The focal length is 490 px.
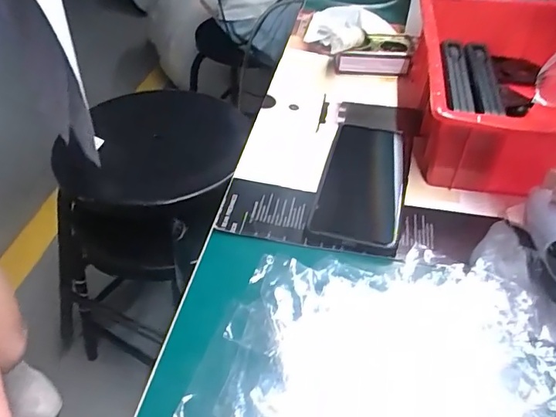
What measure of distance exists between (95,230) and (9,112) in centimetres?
28.8

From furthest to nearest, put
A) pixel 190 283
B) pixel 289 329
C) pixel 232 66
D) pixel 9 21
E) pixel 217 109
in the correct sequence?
pixel 232 66
pixel 217 109
pixel 9 21
pixel 190 283
pixel 289 329

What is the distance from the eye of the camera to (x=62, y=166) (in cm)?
68.6

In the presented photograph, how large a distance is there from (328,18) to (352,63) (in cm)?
8.8

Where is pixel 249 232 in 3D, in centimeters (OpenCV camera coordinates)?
(-2.4, 2.0, 40.7)

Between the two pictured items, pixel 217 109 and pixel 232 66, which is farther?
pixel 232 66

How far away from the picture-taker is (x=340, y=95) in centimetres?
54.9

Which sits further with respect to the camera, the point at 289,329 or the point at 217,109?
the point at 217,109

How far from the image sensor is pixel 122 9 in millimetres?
1805

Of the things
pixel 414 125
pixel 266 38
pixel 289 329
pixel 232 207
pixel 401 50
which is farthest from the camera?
pixel 266 38

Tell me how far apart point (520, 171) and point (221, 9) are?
2.865ft

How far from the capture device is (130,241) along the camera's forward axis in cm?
70.7

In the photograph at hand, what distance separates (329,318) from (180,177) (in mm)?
394

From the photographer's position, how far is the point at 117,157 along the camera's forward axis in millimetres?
716

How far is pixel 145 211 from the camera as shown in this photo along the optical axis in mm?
673

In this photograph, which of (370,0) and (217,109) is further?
(217,109)

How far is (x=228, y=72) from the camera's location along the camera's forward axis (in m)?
1.188

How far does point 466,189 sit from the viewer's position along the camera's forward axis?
0.433m

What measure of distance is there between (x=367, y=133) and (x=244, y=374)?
10.40 inches

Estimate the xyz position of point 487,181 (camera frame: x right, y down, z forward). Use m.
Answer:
(0.180, -0.024, 0.420)

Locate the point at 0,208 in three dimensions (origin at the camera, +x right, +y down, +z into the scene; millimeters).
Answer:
(-553, -1, 972)

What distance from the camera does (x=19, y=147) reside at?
0.873 metres

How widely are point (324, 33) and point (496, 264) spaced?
1.219 ft
